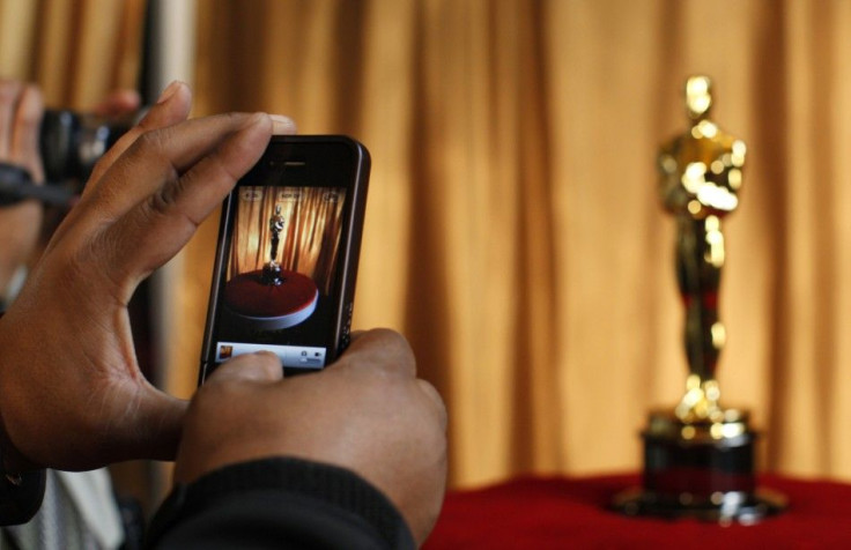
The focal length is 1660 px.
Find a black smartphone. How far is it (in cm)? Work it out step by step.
Position in the image: (289, 255)
Endpoints: (201, 383), (326, 135)
Apparent span = sqrt((326 - 201)^2 + (383 - 135)^2) = 278 px
Actual span: about 13.3 cm
Distance = focal length * actual span / apparent span = 1660 * 13.3 / 278 = 79.4 cm
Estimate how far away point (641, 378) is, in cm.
181.4
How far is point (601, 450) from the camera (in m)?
1.86
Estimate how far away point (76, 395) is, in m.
0.78
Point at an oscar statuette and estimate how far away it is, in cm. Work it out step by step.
Position in the image: (700, 420)
Endpoints: (700, 76), (700, 517)
Apparent span = 517 - 76 = 441 px
Actual span: about 31.4 cm
Distance = focal length * actual span / apparent span = 1660 * 31.4 / 441 = 118.2 cm
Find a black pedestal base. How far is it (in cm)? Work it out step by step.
Position in the image: (700, 473)
Endpoints: (644, 468), (783, 498)
Apparent span = sqrt((783 - 644)^2 + (498 - 468)^2) = 142 px
Actual span: about 9.9 cm
Distance = focal length * actual span / apparent span = 1660 * 9.9 / 142 = 115.7 cm
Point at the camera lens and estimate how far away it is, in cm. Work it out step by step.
Position in the image: (76, 142)
Endpoints: (43, 161), (130, 118)
Apparent span = sqrt((130 - 43)^2 + (161 - 118)^2) = 97 px
Actual span: about 8.0 cm
Distance = focal length * actual span / apparent span = 1660 * 8.0 / 97 = 136.9 cm
